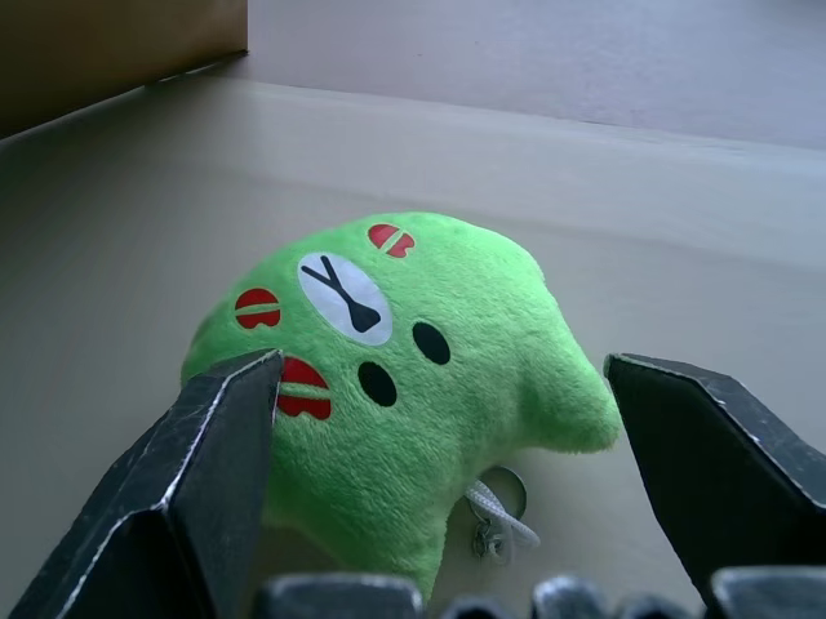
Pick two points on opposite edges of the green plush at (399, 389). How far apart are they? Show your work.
True size: about 7.2 cm
Edges: (283, 248), (473, 479)
Size in pixels = sqrt((473 - 283)^2 + (479 - 248)^2) = 299 px
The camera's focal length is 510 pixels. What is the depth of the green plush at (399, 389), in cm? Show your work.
Depth = focal length * true size / size in pixels = 510 * 7.2 / 299 = 12.3 cm
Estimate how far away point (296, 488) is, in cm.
10.2
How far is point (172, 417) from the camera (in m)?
0.07
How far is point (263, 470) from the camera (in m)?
0.09
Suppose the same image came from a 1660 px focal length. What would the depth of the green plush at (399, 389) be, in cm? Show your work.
Depth = focal length * true size / size in pixels = 1660 * 7.2 / 299 = 40.0 cm
